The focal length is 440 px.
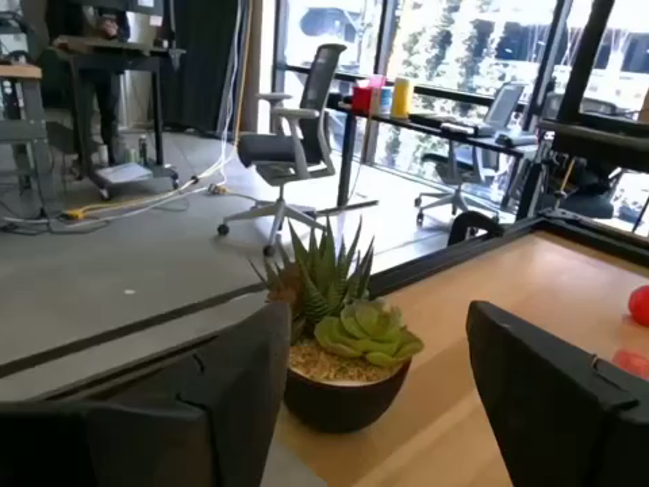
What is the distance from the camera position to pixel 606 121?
1.02 metres

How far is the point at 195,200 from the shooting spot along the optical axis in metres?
3.25

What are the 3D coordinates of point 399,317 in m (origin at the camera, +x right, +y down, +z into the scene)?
(0.055, 0.054, 0.320)

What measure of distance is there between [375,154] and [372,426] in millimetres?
3894

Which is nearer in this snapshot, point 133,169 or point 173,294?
point 173,294

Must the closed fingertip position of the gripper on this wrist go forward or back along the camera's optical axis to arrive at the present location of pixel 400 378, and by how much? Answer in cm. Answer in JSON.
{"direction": "forward", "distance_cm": 19.1}

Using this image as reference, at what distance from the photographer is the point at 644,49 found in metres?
2.61

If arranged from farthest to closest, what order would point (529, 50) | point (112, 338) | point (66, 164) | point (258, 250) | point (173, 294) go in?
point (66, 164), point (529, 50), point (258, 250), point (173, 294), point (112, 338)

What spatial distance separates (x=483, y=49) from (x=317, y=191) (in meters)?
1.70

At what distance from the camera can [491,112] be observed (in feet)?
9.70

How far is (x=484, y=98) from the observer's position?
11.111 ft

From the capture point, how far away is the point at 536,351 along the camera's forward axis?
0.247 ft

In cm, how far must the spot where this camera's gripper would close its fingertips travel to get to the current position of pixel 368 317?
20.5

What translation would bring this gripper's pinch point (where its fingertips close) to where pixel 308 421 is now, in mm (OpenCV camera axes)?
(-25, 104, 195)

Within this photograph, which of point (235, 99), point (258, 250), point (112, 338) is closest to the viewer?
point (112, 338)

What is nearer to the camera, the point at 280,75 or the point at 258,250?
the point at 258,250

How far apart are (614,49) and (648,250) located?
2732 millimetres

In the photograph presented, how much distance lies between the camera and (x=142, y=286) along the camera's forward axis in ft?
6.95

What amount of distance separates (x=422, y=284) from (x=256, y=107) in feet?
14.12

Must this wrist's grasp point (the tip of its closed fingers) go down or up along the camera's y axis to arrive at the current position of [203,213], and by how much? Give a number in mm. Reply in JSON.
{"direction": "up", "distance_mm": 228}

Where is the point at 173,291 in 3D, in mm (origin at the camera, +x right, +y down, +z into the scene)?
(-710, 227, 2088)

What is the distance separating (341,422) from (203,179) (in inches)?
140.50

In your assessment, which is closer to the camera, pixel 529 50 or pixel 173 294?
pixel 173 294

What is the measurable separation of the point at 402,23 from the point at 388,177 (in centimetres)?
132.0

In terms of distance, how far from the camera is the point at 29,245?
2.41 metres

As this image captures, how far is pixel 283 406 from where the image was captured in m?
0.33

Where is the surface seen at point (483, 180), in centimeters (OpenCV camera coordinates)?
(112.1, -44.3, 304.3)
